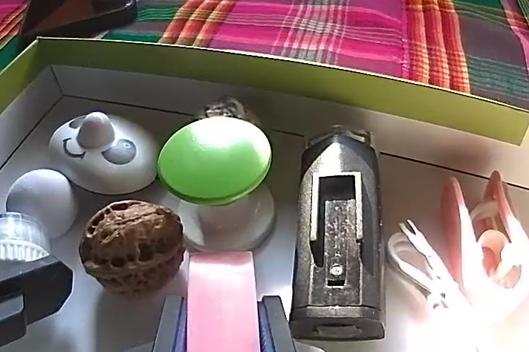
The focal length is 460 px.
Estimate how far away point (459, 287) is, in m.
0.122
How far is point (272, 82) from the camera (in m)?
0.161
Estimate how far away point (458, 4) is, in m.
0.234
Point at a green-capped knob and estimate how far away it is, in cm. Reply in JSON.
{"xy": [214, 161], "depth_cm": 13.2}
